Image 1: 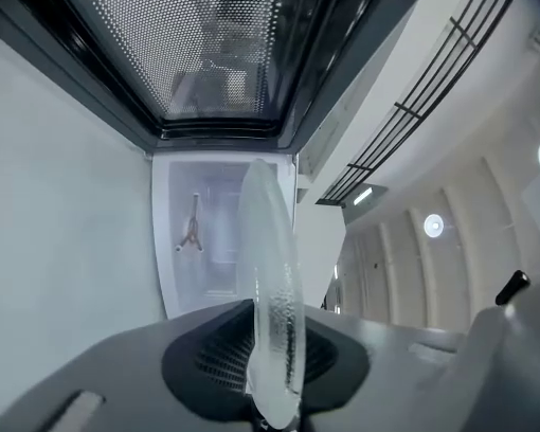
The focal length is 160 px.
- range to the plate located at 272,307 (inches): 3
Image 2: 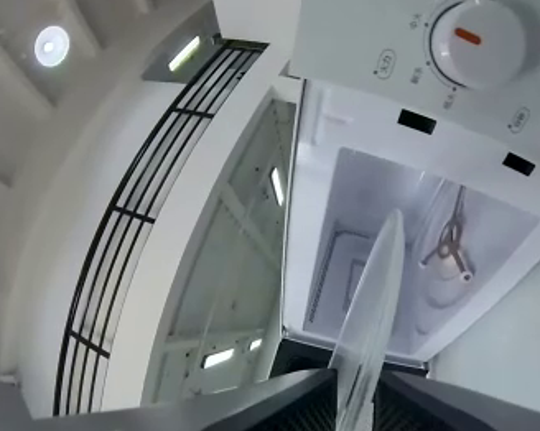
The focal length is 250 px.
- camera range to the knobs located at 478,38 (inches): 3
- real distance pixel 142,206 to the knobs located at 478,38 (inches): 129
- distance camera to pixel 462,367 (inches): 9
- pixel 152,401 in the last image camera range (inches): 88
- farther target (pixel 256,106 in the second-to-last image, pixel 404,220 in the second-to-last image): pixel 404,220 in the second-to-last image
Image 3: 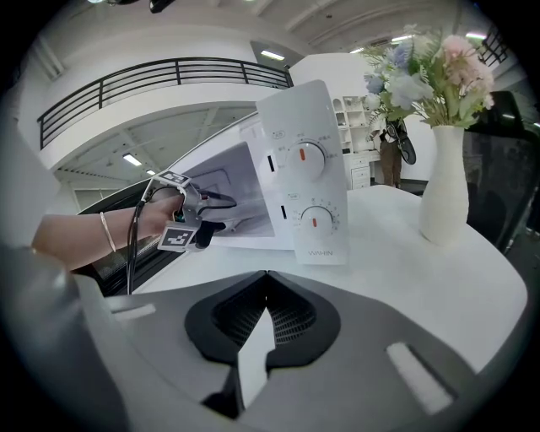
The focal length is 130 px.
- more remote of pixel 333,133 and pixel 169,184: pixel 169,184
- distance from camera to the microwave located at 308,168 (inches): 5
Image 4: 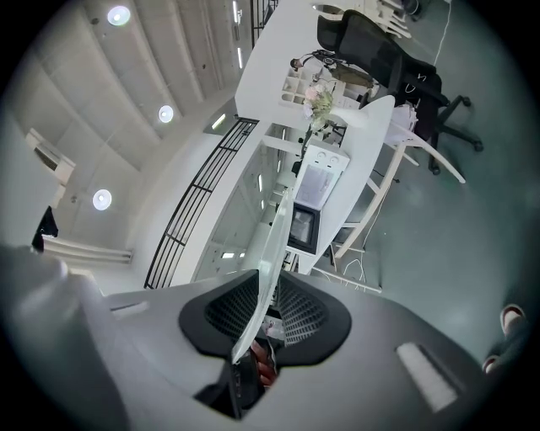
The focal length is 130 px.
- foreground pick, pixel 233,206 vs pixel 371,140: pixel 371,140
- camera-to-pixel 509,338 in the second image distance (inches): 7
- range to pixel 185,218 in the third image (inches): 7
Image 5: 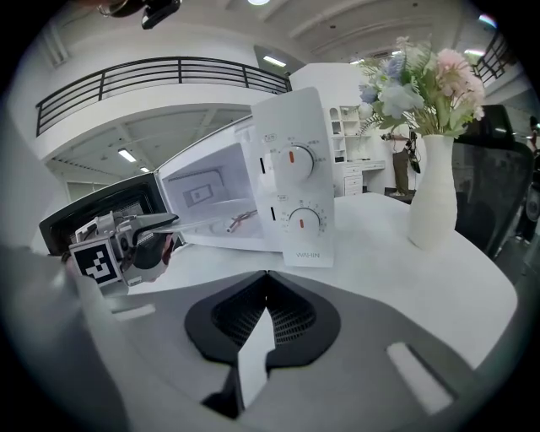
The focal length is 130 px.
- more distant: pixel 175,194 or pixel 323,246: pixel 175,194
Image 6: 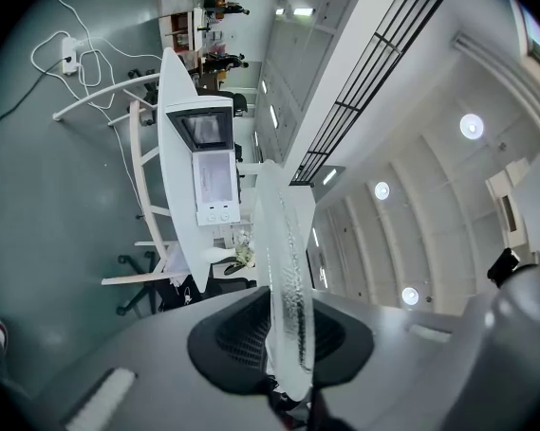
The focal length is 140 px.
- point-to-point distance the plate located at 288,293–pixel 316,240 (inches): 251
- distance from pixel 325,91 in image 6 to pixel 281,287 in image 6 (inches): 119
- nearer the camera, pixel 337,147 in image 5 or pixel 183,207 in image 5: pixel 183,207 in image 5
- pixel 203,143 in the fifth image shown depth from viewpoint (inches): 7
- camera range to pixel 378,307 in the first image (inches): 164
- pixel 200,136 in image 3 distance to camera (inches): 114
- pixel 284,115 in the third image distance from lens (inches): 4
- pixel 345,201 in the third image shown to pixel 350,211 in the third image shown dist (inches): 11
